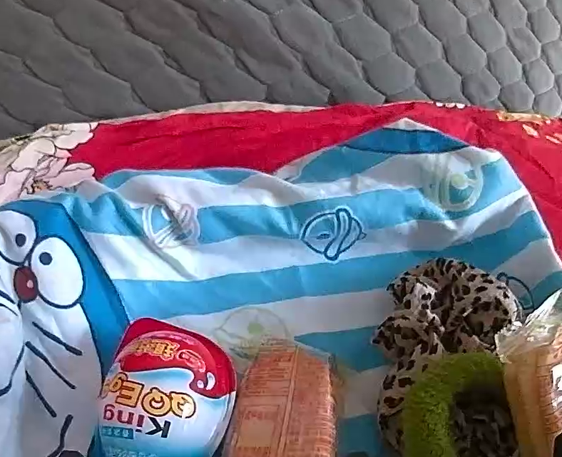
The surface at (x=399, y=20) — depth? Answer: Approx. 43.8 centimetres.
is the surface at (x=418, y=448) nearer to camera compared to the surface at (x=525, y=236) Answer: Yep.
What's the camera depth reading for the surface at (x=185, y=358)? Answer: Approx. 15.0 centimetres.
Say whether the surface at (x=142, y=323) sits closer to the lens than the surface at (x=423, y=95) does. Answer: Yep.
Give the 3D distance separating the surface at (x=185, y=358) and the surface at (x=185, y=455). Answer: Approx. 3.5 centimetres.
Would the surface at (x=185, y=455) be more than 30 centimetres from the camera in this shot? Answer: Nope.
